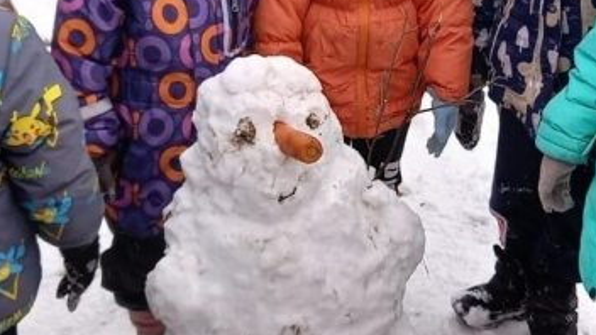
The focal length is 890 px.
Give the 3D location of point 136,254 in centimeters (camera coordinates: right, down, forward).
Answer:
(-50, 27, 278)

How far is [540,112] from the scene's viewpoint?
8.87 feet

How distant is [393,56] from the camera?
110 inches

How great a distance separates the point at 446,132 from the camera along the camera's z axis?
9.88ft

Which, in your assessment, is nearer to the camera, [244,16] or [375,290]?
[375,290]

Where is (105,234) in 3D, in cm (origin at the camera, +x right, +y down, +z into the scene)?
(-76, 26, 357)

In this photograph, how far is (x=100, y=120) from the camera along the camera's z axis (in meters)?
2.53

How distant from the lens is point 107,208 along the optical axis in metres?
2.73

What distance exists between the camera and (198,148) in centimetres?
201

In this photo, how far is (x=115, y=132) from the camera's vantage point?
2.57m

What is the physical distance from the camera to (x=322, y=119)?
6.51ft

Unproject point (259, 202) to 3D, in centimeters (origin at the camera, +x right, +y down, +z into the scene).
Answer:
(-8, 7, 192)

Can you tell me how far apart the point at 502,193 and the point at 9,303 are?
171 cm

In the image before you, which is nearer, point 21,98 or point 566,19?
point 21,98

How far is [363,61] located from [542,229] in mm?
842

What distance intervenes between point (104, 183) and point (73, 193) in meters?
0.65

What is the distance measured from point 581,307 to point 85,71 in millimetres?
2004

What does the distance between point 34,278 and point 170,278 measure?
1.06ft

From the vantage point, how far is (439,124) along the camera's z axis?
298 centimetres

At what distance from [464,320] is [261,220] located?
1.49 m

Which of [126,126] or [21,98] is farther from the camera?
[126,126]
